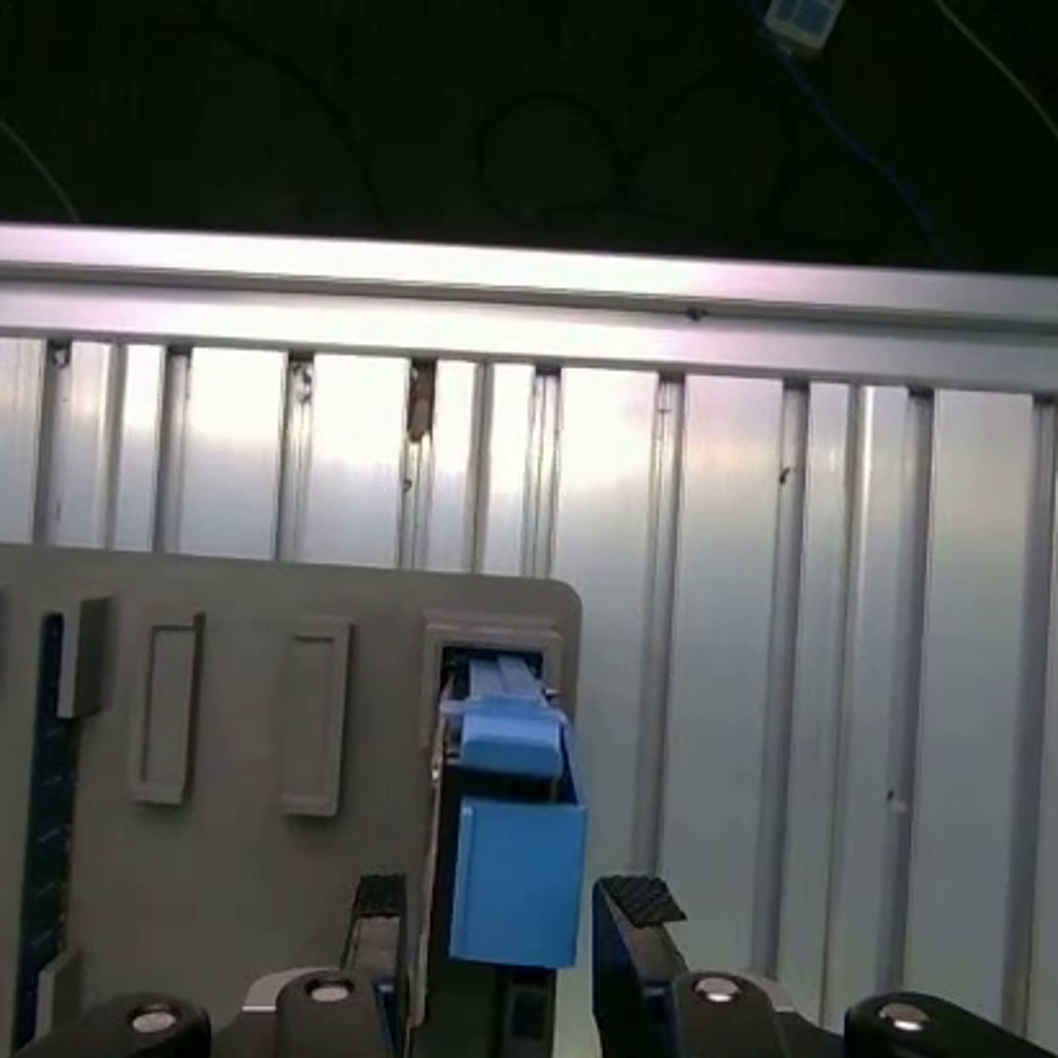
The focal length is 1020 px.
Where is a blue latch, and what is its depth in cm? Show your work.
Position in the image: (521, 848)
Opposite edges: (460, 814), (586, 810)
Span in pixels = sqrt((586 - 460)^2 + (814 - 810)^2) = 126 px
True span: about 2.1 cm
Distance from the camera = focal length * true span / span in pixels = 1020 * 2.1 / 126 = 17.0 cm
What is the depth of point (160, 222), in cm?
117.4
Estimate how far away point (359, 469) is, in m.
0.33
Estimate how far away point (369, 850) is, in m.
0.32
